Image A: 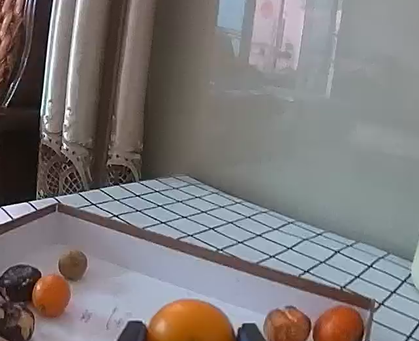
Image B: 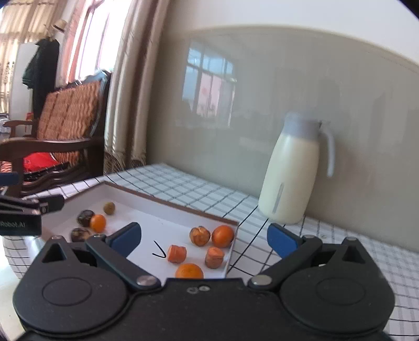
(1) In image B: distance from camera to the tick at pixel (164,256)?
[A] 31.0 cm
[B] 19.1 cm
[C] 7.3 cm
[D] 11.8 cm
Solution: A
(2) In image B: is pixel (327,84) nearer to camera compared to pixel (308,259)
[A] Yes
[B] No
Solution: B
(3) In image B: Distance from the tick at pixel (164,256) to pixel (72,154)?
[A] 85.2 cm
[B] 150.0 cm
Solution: A
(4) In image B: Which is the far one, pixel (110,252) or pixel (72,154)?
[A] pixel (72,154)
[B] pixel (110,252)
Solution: A
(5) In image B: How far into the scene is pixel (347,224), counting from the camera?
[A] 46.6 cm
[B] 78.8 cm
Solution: A
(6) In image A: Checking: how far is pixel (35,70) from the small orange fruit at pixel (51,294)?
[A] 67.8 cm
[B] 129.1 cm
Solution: A
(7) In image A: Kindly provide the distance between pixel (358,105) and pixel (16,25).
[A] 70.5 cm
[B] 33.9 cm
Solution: A
